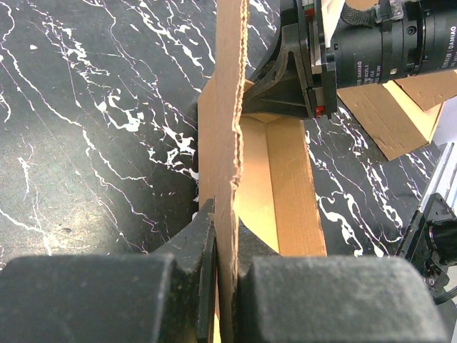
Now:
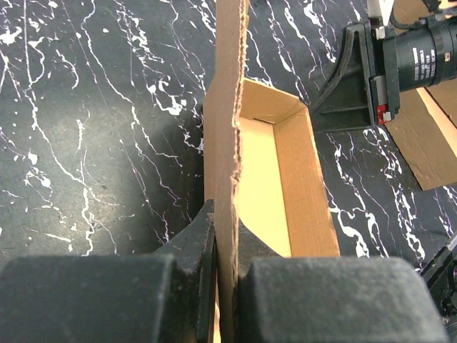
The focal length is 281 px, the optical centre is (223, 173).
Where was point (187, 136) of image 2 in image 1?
[152, 153]
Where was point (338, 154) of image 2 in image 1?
[307, 141]
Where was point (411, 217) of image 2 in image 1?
[384, 189]
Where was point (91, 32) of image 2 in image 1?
[16, 51]
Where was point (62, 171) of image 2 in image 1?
[12, 223]
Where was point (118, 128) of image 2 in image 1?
[71, 158]
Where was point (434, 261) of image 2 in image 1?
[411, 226]
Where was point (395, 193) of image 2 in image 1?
[366, 168]
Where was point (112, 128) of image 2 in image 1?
[64, 159]
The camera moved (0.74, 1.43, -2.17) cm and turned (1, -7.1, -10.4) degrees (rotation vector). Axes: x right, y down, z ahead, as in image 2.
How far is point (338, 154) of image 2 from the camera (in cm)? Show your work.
Same point in image 1: (307, 141)
Lens distortion: small
With the camera's turn undone = (307, 141) rotated by (-1, 7.1, 10.4) degrees = (351, 164)
Shift in x = 351 - 338 = 13 px
Pixels from centre = 351 - 223 = 128 px
Depth = (focal length · move right - pixels from centre · move ahead) / shift = (281 · 0.74 - 128 · (-2.17)) / 13 = (207.94 - (-277.76)) / 13 = 485.7 / 13 = 37.4 cm
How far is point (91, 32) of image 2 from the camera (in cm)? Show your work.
Same point in image 1: (16, 51)
Lens distortion: small
With the camera's turn undone = (16, 51) rotated by (-1, 7.1, 10.4) degrees = (89, 36)
Shift in y = 36 - 32 = 4 px, too small to triangulate
Depth by eye ≈ 27.0 cm
